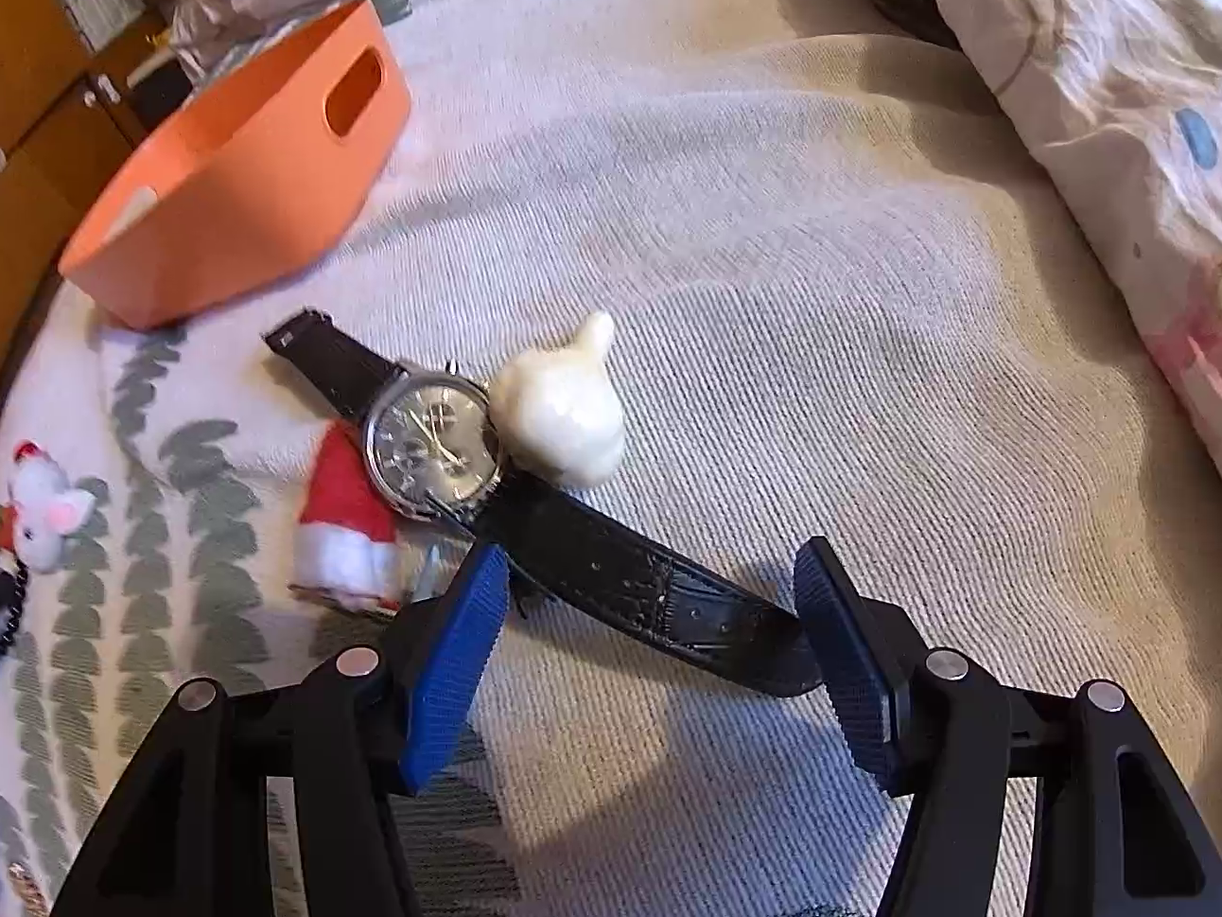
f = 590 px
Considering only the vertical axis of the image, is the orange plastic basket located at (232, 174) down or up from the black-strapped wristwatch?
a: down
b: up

b

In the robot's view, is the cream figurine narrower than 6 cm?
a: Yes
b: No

a

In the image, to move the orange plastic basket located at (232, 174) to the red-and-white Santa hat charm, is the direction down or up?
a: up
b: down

b

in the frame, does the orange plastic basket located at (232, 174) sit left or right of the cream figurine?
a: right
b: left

b

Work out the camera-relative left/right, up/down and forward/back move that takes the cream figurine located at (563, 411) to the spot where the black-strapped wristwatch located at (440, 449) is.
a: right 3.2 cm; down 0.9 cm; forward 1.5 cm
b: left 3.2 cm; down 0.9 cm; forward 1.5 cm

b

